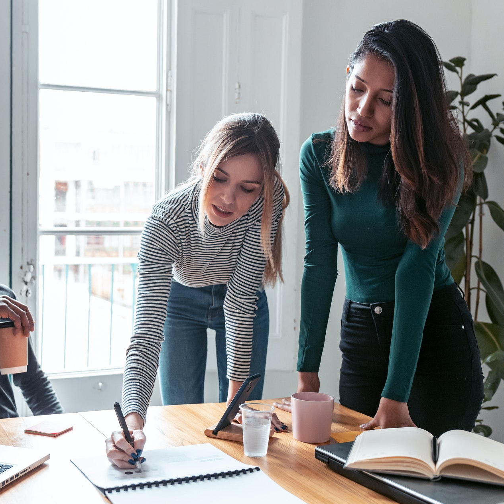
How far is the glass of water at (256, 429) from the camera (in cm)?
116.1
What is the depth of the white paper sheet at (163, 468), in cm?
109.4
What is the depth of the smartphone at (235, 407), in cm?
122.9
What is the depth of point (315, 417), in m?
1.256
